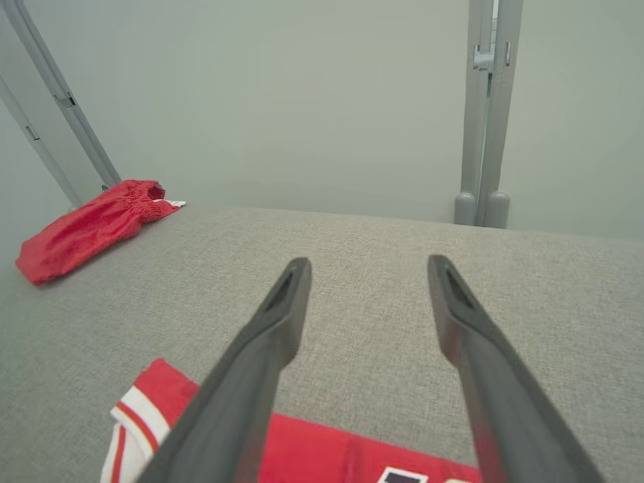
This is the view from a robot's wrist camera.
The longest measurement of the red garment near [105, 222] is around 234mm.
